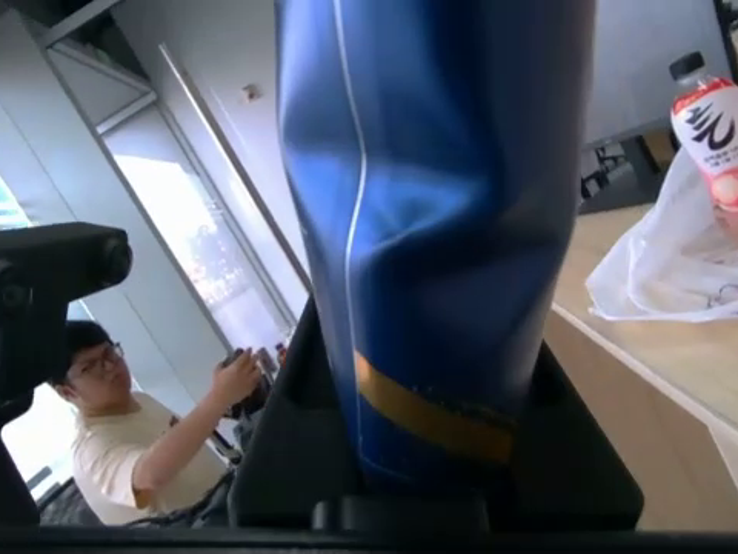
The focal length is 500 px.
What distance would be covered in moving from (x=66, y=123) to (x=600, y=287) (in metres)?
3.195

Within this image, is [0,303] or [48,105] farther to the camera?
[48,105]

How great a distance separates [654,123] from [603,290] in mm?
528

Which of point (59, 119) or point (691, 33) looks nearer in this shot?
point (691, 33)

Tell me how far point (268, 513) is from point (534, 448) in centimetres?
3.9

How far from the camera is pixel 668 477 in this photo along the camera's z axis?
123.1cm

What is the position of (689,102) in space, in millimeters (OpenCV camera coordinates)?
(353, -192, 549)

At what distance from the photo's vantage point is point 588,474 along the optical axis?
7.0 centimetres

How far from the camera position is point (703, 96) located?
538mm

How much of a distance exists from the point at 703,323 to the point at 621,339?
8.0 centimetres

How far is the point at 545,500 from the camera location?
66mm

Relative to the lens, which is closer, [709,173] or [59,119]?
[709,173]

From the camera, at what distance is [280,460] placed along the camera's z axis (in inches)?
2.80

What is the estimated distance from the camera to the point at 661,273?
573mm

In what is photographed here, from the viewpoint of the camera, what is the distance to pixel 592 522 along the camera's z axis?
65mm

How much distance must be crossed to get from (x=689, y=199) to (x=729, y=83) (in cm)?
13.4

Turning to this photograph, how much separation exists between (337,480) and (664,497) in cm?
148.6

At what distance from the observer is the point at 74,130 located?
114.31 inches

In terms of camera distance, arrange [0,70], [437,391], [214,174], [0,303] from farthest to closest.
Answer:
[214,174] → [0,70] → [0,303] → [437,391]

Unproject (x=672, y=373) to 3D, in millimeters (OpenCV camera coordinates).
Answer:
(263, 84, 432)

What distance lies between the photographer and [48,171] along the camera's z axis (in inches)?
114.99

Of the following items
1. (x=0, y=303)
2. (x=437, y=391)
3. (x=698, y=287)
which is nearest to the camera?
(x=437, y=391)

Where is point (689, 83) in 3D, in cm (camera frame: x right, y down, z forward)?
(35.6, -21.4, 55.3)
